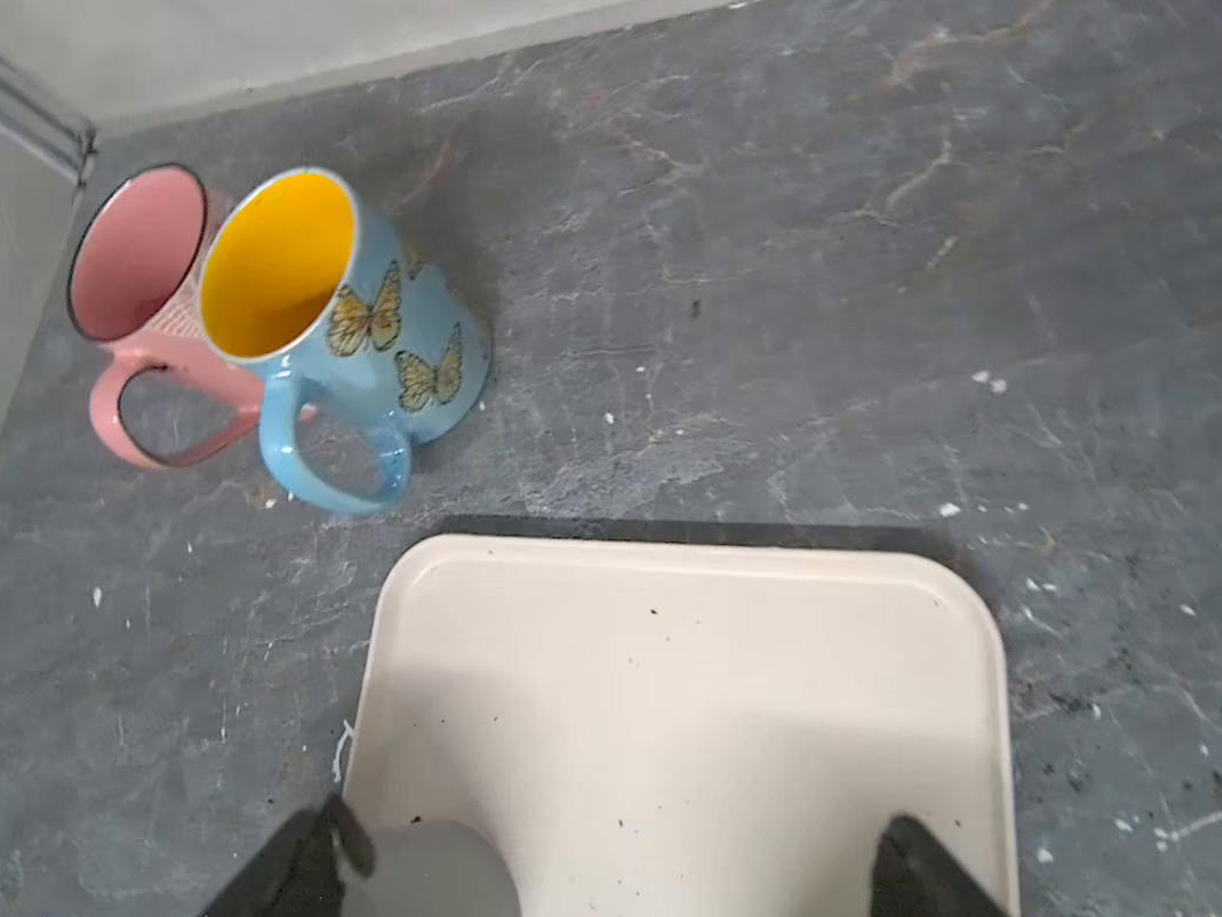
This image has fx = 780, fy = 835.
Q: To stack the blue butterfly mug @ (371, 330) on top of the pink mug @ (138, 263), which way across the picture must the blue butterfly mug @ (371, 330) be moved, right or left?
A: Left.
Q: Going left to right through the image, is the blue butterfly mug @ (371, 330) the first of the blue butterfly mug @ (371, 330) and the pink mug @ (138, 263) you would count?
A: No.
